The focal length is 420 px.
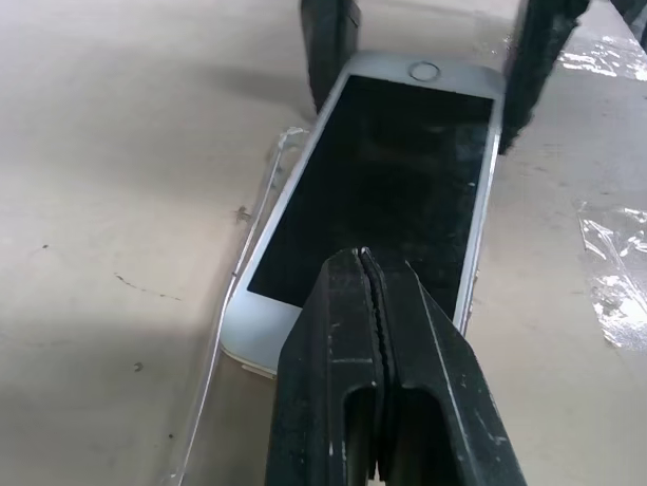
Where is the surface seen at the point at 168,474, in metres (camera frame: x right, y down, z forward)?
(-0.031, 0.046, 0.082)

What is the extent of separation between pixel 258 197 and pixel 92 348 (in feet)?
0.20

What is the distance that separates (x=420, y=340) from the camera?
2.51 inches

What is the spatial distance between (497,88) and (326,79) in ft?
0.19

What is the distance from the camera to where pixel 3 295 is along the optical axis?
0.333ft

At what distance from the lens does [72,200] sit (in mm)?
121

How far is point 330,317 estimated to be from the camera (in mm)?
68

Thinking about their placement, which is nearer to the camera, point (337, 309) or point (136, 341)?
point (337, 309)

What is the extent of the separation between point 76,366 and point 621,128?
0.21 meters

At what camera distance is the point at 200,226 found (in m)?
0.12

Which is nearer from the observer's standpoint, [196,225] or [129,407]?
[129,407]

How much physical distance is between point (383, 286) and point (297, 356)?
0.069 ft

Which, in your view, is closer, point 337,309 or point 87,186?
point 337,309

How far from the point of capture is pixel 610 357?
0.11 metres

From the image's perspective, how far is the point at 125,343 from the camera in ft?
0.32

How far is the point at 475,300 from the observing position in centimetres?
11.3

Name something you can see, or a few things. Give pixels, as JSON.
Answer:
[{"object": "clear plastic phone case", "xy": [208, 371]}]

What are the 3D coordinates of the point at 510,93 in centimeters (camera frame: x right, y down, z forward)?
(5.9, -4.7, 13.1)
